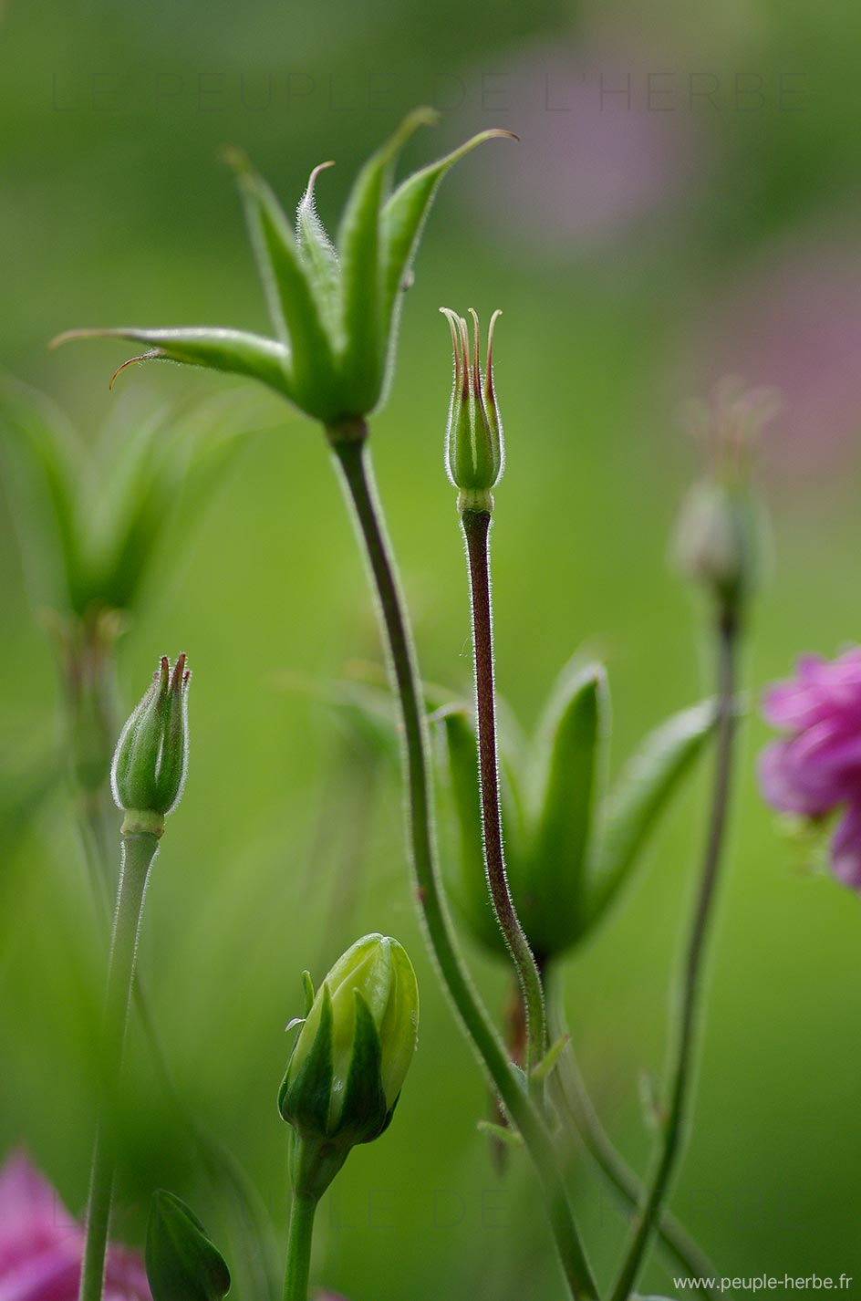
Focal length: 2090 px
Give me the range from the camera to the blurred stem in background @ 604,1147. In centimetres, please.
Somewhere near 18.7 cm.

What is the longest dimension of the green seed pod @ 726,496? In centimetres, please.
2.7 cm end to end.

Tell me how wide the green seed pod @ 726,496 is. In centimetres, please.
About 0.8 cm across.

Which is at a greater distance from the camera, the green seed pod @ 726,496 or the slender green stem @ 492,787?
Looks like the green seed pod.

